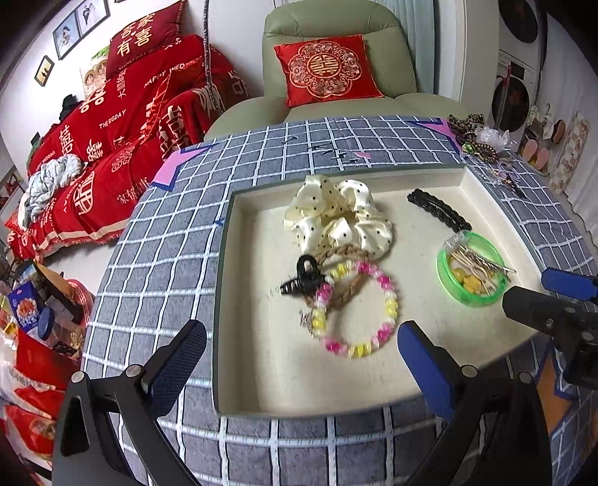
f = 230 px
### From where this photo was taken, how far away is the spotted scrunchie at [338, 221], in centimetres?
19.0 centimetres

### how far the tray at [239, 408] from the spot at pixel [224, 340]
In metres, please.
0.052 metres

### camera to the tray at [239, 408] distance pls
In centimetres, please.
13.5 centimetres

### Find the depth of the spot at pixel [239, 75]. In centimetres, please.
118.1 centimetres

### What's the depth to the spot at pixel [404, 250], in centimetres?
19.9 centimetres

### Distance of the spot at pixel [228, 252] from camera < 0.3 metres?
Yes

